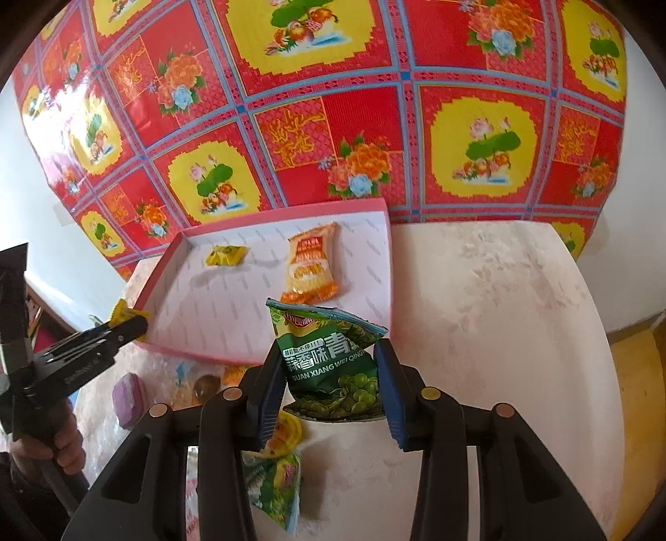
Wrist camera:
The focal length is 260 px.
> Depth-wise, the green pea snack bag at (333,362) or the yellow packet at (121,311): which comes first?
The green pea snack bag.
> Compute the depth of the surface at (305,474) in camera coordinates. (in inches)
Approx. 5.2 inches.
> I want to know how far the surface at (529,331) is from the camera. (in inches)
Approx. 6.0 inches.
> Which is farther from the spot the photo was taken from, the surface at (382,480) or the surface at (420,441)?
The surface at (382,480).
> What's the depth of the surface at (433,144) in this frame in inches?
Approx. 7.8 inches.
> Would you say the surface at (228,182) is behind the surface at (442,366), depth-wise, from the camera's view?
Yes.
